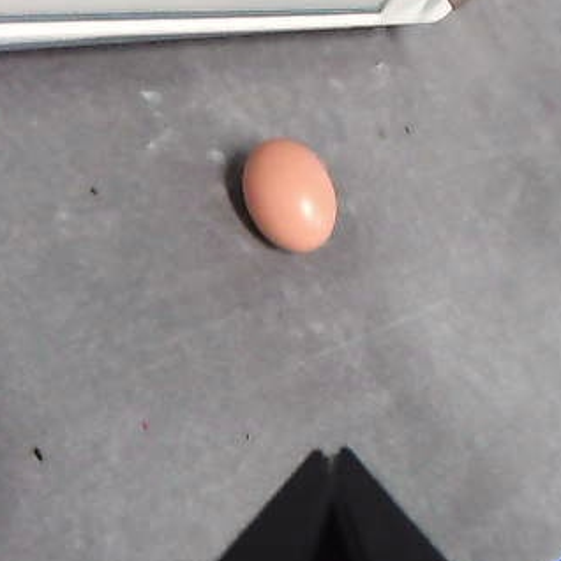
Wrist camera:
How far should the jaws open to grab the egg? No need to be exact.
4 cm
